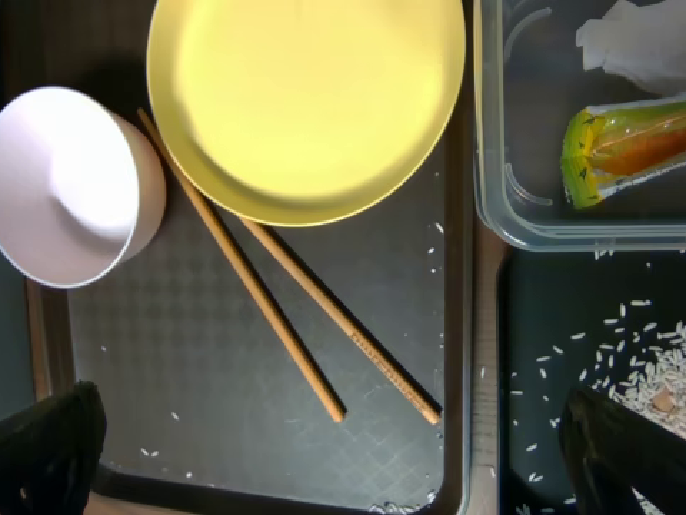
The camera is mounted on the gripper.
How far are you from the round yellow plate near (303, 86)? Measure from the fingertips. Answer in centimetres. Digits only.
22.7
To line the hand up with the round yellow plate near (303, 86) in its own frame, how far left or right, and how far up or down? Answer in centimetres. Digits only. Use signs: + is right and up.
[-1.5, 4.8]
